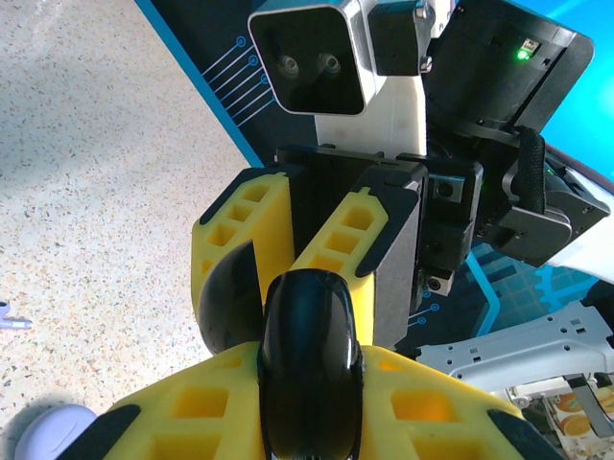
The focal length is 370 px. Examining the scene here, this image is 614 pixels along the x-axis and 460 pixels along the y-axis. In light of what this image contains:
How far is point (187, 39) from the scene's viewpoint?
2.183 feet

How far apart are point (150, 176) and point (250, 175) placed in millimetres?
320

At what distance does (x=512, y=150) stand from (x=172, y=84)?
50.8cm

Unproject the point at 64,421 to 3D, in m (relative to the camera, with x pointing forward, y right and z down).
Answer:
(0.235, -0.154, 0.122)

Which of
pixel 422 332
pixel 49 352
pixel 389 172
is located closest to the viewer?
pixel 389 172

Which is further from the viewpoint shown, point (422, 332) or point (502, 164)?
point (422, 332)

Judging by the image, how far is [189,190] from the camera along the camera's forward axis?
483 mm

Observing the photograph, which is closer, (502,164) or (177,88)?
(502,164)

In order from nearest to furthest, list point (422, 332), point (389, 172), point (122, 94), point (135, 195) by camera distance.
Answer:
point (389, 172), point (135, 195), point (122, 94), point (422, 332)

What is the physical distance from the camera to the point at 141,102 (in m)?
0.48

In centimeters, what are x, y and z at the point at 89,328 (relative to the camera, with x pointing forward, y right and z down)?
(29.5, -17.3, 7.9)

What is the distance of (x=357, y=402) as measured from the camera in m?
0.07

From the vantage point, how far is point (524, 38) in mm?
168

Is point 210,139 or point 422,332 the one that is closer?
point 210,139

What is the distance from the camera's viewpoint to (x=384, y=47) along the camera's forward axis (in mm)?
127

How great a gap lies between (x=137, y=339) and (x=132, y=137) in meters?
0.24

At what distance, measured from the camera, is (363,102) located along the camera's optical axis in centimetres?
13.6

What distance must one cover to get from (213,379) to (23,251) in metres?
0.29

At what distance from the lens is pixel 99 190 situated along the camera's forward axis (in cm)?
36.5

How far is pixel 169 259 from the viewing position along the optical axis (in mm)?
400

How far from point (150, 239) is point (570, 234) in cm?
36.3

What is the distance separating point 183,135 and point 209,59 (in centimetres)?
22.2

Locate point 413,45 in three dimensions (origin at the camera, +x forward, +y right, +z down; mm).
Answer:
(123, 35, -61)
